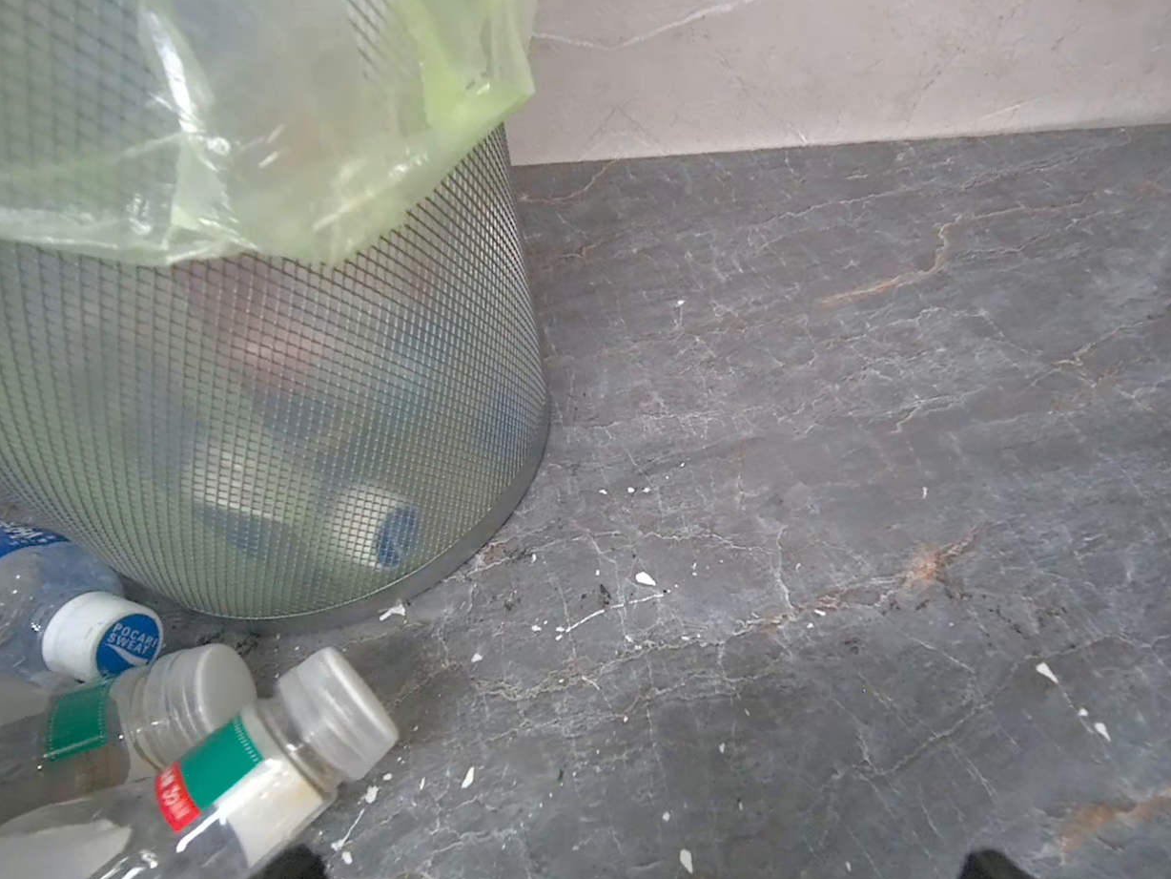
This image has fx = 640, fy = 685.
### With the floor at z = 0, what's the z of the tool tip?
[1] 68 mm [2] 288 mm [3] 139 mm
[3] 139 mm

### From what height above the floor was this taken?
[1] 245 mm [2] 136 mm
[1] 245 mm

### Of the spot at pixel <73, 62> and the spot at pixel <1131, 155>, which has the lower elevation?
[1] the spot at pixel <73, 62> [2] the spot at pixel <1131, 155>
[2] the spot at pixel <1131, 155>

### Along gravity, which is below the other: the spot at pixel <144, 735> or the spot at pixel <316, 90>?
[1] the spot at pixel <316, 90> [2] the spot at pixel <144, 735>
[2] the spot at pixel <144, 735>

